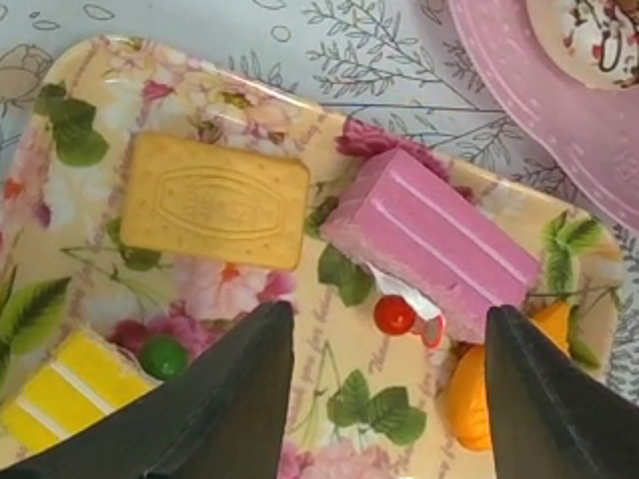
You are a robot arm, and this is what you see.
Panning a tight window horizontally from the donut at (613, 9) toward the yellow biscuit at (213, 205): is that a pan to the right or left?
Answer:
Left.
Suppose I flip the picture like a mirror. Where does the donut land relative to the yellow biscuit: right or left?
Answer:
Left.
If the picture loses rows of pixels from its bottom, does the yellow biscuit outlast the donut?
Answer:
No.
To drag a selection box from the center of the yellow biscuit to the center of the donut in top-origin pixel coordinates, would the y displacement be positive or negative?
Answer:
Negative.
